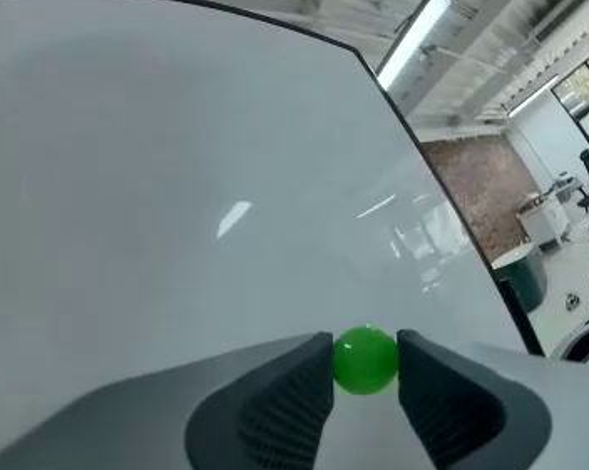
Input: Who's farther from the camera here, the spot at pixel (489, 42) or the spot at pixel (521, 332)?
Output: spot at pixel (489, 42)
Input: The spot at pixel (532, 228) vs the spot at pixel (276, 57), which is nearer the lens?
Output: spot at pixel (276, 57)
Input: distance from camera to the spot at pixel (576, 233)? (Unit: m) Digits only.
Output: 2.77
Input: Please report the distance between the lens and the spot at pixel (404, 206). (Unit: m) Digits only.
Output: 0.33
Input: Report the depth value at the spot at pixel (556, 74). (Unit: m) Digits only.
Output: 2.83
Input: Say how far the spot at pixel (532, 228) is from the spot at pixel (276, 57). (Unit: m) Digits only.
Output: 5.31
